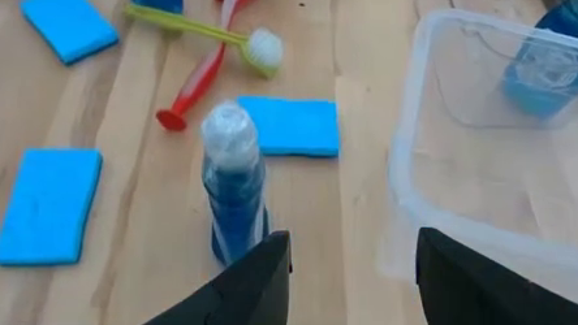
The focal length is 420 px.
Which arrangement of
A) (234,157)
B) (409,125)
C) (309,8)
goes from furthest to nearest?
(309,8), (409,125), (234,157)

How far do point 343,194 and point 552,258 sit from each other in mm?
204

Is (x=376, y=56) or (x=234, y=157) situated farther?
(x=376, y=56)

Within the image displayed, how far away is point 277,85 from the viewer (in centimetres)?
46.3

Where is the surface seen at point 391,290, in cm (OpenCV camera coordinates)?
(8.6, 10.8, 34.7)

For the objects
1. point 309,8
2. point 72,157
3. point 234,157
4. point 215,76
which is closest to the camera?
point 234,157

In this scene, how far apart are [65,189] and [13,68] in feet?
0.596

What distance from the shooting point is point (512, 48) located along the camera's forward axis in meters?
0.320

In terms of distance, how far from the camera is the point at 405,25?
53.3 centimetres

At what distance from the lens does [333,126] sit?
1.366ft

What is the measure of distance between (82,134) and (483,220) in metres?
0.393

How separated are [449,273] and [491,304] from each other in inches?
0.60

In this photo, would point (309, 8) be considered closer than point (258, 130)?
No

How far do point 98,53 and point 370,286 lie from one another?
14.88 inches

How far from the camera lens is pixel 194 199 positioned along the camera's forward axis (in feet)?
1.260

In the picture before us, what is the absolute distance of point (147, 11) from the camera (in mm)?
486

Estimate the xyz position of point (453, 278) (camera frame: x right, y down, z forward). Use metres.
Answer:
(0.033, 0.023, 0.081)

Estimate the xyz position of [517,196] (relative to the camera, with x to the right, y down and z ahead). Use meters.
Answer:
(0.226, 0.034, 0.404)

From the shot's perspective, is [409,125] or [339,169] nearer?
[409,125]

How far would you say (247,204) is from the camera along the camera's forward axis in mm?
259

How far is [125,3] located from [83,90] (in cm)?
14.2

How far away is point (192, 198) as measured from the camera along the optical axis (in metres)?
0.385

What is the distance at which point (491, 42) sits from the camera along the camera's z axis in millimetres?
320
